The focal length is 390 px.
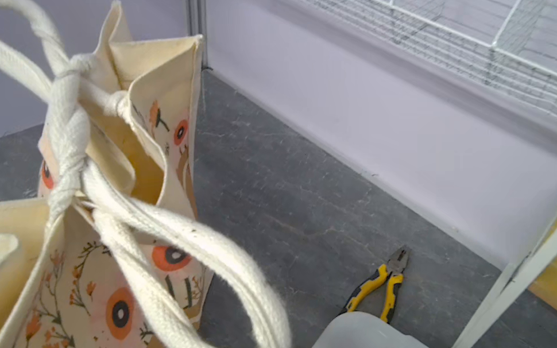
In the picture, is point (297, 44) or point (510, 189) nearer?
point (510, 189)

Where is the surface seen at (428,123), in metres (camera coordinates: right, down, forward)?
(0.234, -0.073, 0.592)

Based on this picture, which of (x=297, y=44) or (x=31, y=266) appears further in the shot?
(x=297, y=44)

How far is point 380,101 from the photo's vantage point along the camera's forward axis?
0.639 meters

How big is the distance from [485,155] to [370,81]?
0.210 metres

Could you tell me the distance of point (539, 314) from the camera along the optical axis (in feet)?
1.632

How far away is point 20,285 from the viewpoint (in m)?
0.183

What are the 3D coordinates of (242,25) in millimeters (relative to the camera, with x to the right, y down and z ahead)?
(-71, -283, 808)

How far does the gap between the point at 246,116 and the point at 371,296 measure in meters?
0.425

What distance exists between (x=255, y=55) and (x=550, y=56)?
20.69 inches

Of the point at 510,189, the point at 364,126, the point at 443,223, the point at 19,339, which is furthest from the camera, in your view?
the point at 364,126

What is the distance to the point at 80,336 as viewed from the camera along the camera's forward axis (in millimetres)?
225

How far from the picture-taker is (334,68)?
682 mm

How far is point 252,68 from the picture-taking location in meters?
0.832

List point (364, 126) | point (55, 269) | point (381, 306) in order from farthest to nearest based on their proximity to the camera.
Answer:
point (364, 126) > point (381, 306) > point (55, 269)

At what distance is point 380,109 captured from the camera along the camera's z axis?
645 millimetres

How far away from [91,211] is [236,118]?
1.942 ft

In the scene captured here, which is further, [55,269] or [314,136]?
[314,136]

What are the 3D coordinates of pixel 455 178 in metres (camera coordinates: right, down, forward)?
(0.279, 0.008, 0.593)

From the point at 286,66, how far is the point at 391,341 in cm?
54.5

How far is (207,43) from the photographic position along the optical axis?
91.2 centimetres

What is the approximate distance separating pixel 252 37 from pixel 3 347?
714 mm

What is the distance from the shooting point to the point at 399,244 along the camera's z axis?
1.854 ft
